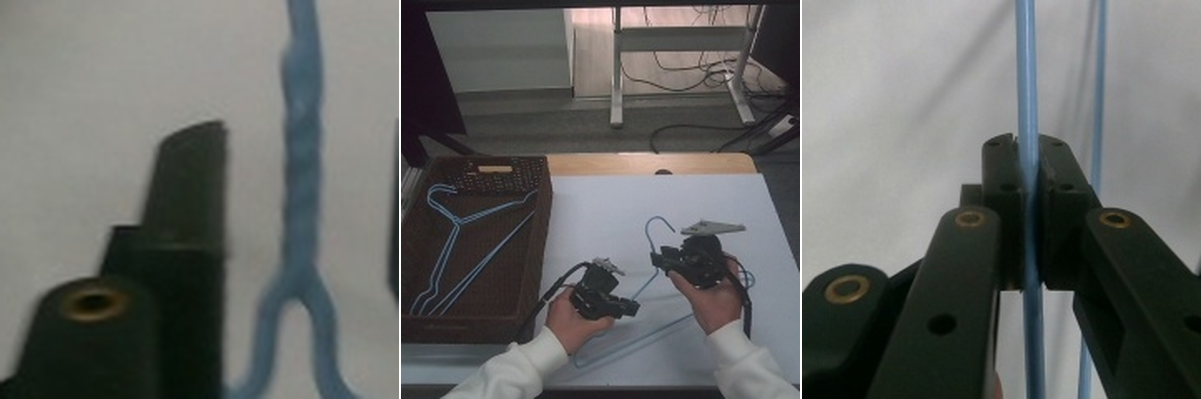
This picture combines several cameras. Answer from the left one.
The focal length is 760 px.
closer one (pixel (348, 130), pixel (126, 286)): Pixel (126, 286).
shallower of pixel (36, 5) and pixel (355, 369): Pixel (355, 369).
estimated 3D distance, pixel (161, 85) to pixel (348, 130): 70 millimetres.
